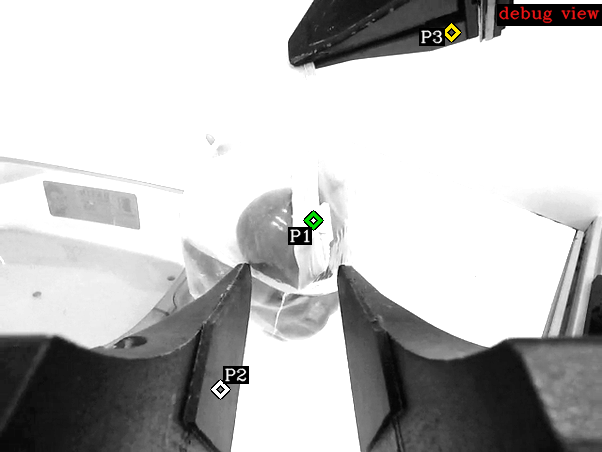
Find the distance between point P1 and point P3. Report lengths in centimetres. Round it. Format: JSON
{"result_cm": 11}
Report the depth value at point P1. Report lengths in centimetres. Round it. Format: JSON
{"result_cm": 13}
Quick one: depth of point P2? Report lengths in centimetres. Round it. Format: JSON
{"result_cm": 9}
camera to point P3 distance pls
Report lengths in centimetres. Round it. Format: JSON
{"result_cm": 17}
